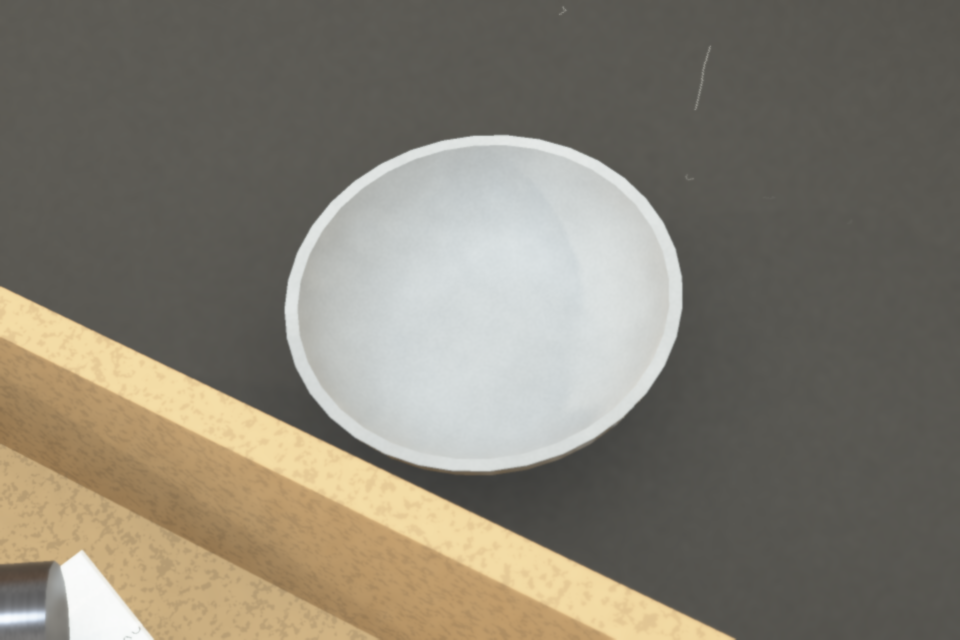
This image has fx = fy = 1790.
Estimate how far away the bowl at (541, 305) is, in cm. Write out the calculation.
Physical size ≈ 9.4 cm
Opposite edges: (285, 305), (681, 305)
Size in pixels = 681 − 285 = 396 px
Distance from the camera = focal length × physical size / size in pixels = 1790 × 9.4 / 396 = 42.5 cm
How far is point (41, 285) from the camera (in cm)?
47.3
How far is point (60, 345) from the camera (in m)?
0.372
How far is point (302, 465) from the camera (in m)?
0.352
